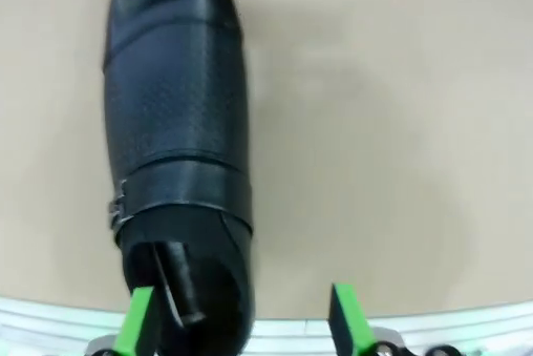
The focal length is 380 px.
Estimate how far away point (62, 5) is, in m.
0.22
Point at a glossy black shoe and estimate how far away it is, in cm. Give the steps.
Position in the image: (174, 78)
Edges: (111, 161), (247, 156)
Apparent span = √((247 - 111)² + (161 - 156)²) = 136 px
True span ≈ 7.4 cm
Depth = focal length · true span / apparent span = 380 · 7.4 / 136 = 20.7 cm
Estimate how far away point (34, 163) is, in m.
0.26
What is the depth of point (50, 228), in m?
0.28
